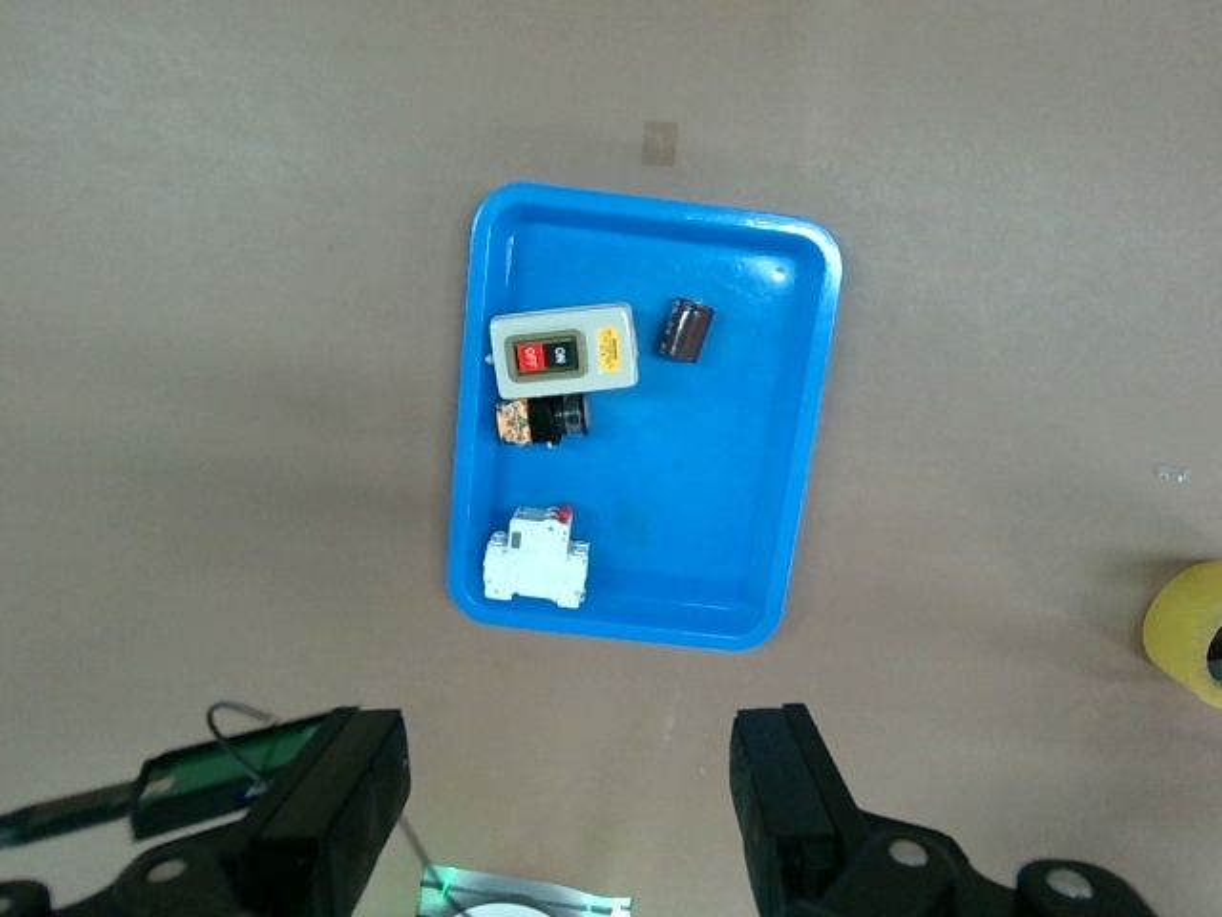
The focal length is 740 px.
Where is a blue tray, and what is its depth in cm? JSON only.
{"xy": [684, 478], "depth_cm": 58.7}
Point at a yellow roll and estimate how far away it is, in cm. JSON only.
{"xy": [1180, 629], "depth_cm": 57.8}
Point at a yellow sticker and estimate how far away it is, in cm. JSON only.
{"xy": [608, 335], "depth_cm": 51.0}
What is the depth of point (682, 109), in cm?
52.4
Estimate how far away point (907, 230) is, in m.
0.542
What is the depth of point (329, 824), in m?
0.133
